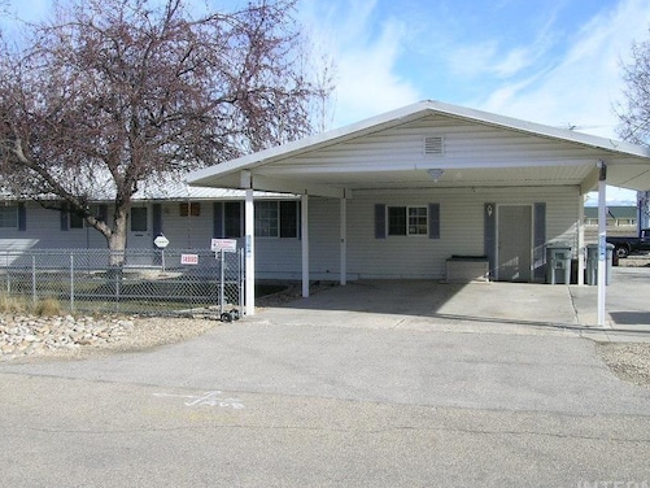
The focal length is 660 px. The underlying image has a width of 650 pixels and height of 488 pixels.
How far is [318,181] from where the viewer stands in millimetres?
15311

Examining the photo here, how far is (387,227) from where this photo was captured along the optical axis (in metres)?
18.7

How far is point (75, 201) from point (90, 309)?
9.47 feet

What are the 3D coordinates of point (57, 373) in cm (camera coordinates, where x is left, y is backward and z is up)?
(321, -802, -156)

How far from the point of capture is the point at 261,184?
13.0 metres

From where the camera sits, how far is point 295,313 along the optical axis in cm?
1262

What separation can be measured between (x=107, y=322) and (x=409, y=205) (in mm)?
9507

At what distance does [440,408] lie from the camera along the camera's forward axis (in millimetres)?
6201

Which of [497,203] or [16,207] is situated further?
[16,207]

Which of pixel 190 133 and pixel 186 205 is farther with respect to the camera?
pixel 186 205

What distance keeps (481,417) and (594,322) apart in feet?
19.5

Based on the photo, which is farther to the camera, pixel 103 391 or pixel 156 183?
pixel 156 183

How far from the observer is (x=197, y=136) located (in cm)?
1378

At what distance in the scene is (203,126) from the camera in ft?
45.2

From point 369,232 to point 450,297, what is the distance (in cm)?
488

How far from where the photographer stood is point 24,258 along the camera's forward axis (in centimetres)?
2225

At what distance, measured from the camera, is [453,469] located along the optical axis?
4.57 metres

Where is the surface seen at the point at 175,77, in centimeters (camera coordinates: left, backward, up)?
(295, -1331, 330)

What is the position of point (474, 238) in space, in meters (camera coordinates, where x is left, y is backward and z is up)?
(-4.10, -18.01, 0.16)

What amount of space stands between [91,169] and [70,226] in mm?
9027

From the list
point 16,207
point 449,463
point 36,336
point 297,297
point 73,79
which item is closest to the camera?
point 449,463

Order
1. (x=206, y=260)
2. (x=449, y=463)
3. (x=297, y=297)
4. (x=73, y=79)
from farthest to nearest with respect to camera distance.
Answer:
(x=206, y=260) > (x=297, y=297) > (x=73, y=79) > (x=449, y=463)

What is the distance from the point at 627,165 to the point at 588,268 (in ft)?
23.1
